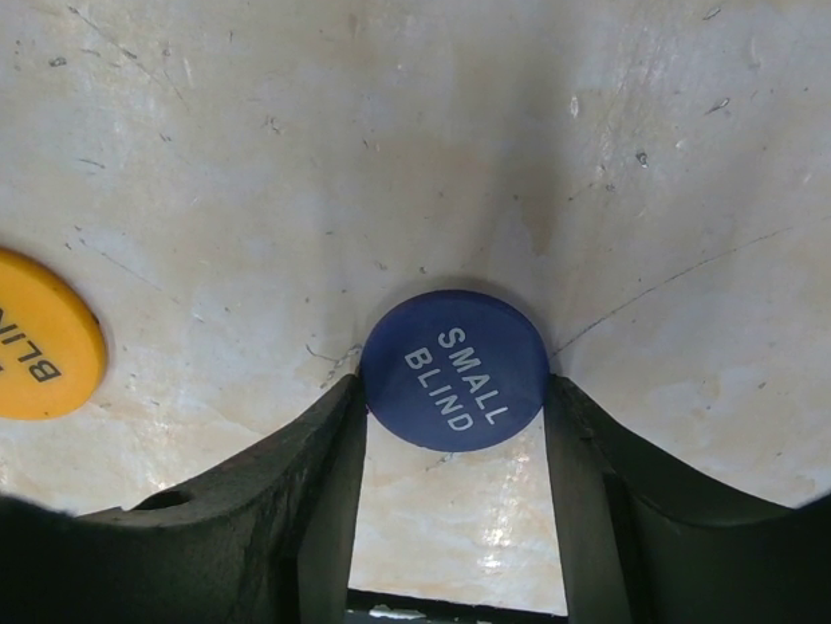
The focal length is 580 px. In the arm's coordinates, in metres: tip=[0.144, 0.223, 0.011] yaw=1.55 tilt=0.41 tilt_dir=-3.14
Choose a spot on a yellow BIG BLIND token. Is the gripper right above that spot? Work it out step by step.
Yellow BIG BLIND token: at (6, 334)
Going straight down, the gripper lands at: (462, 385)
Offset right in the picture ≈ -0.109 m
Offset up in the picture ≈ 0.017 m
Picture right, in the arm's axes = (cos(yaw), sin(yaw)) = (cos(1.55), sin(1.55)) = (0.021, 1.000)
Picture up, in the arm's axes = (-sin(yaw), cos(yaw)) = (-1.000, 0.021)
Move = offset right × picture right + offset up × picture up = -0.109 × (0.021, 1.000) + 0.017 × (-1.000, 0.021) = (-0.019, -0.109) m
Target = tip + move = (0.144, 0.223) + (-0.019, -0.109) = (0.125, 0.114) m
Length of the move = √((-0.019)² + (-0.109)²) = 0.111 m
Lined up (within 0.02 m)? 0.111 ≥ 0.02, so no
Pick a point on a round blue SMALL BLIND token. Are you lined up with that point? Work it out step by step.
Round blue SMALL BLIND token: at (455, 358)
Going straight down, the gripper lands at: (462, 385)
Offset right in the picture ≈ -0.001 m
Offset up in the picture ≈ 0.012 m
Picture right, in the arm's axes = (cos(yaw), sin(yaw)) = (cos(1.55), sin(1.55)) = (0.021, 1.000)
Picture up, in the arm's axes = (-sin(yaw), cos(yaw)) = (-1.000, 0.021)
Move = offset right × picture right + offset up × picture up = -0.001 × (0.021, 1.000) + 0.012 × (-1.000, 0.021) = (-0.012, -0.001) m
Target = tip + move = (0.144, 0.223) + (-0.012, -0.001) = (0.132, 0.222) m
Length of the move = √((-0.012)² + (-0.001)²) = 0.012 m
Lined up (within 0.02 m)? 0.012 < 0.02, so yes
